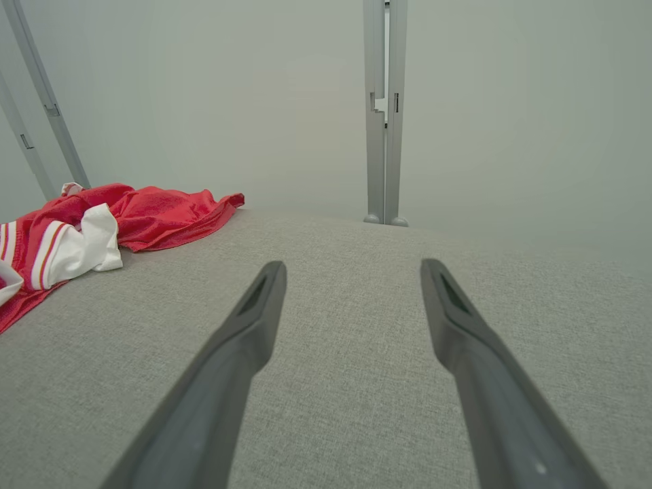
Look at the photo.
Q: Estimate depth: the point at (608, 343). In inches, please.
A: It's 9.5 inches away.
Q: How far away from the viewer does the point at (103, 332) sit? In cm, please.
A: The point at (103, 332) sits about 29.9 centimetres away.
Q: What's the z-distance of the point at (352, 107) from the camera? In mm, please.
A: I'd say 692 millimetres.
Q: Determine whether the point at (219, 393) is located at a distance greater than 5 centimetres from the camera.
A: yes
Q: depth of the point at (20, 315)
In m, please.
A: That's 0.330 metres.
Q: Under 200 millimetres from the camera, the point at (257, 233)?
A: no
